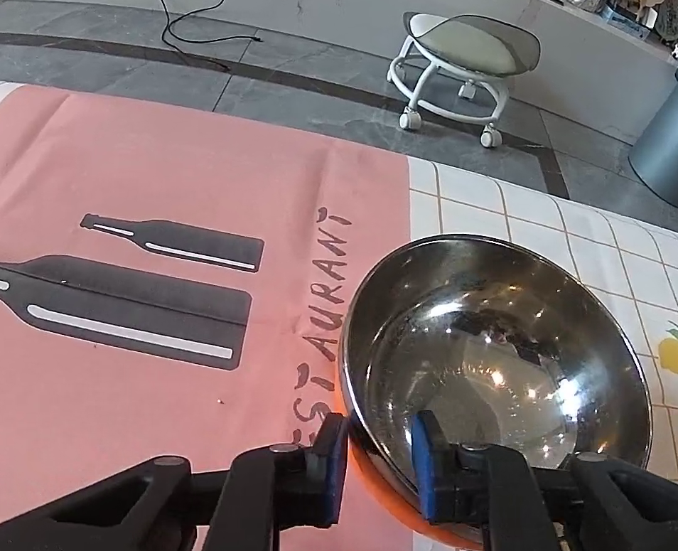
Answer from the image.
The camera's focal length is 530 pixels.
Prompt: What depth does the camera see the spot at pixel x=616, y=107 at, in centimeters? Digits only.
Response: 126.2

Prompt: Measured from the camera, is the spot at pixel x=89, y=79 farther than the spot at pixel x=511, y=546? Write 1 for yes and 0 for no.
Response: 1

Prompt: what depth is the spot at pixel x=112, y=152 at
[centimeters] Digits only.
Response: 29.4

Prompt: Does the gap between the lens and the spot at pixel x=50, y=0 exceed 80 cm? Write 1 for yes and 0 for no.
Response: 1

